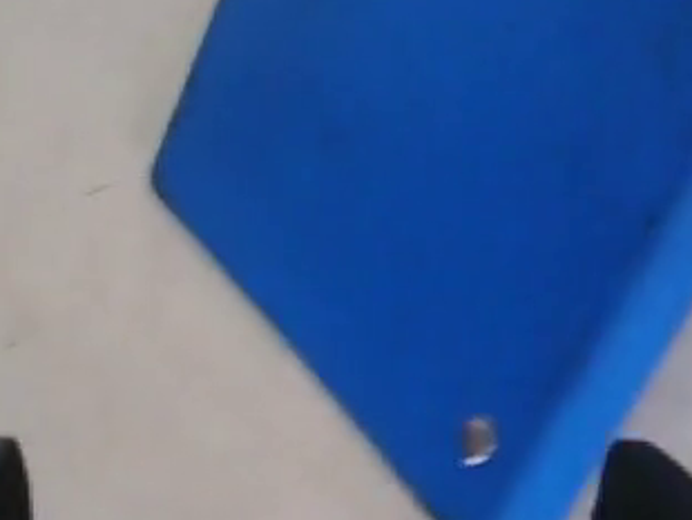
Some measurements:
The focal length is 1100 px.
The spot at pixel (x=519, y=81) vs the spot at pixel (x=233, y=228): is the first one nearer the camera?
Answer: Yep.
Which object has the greater depth, the spot at pixel (x=393, y=275) or the spot at pixel (x=623, y=68)?
Answer: The spot at pixel (x=393, y=275).
Which object lies further away from the lens, the spot at pixel (x=543, y=16) or the spot at pixel (x=327, y=434)?
Answer: The spot at pixel (x=327, y=434).
what is distance between the spot at pixel (x=327, y=434) and the spot at pixel (x=543, y=16)
Report lengths in centimeters. A rough figure will do.
Answer: 11 centimetres.
What's the depth of the spot at pixel (x=512, y=228) in this frame? Report lengths in centimeters. A rough figure will do.
Answer: 20 centimetres.
What is the direct line distance between the spot at pixel (x=519, y=81) and the spot at pixel (x=233, y=228)? Report lengths in centimeters. A rough figure will do.
Answer: 9 centimetres.
If you measured straight from the spot at pixel (x=393, y=275) to the spot at pixel (x=512, y=228) with a ruler, what would you get? Report lengths in centimeters. A rough figure will do.
Answer: 3 centimetres.
